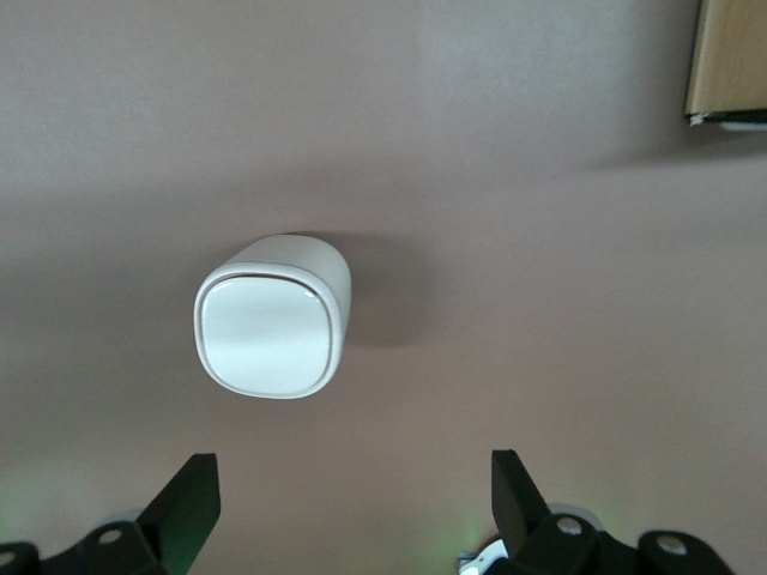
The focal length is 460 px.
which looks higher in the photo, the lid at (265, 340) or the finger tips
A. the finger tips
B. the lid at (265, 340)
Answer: B
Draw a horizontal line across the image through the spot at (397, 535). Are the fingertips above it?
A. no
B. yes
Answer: B
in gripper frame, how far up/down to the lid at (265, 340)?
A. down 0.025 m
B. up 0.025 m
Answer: A
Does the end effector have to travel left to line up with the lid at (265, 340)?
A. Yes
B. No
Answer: A
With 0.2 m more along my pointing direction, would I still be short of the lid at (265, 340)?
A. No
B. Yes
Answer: B
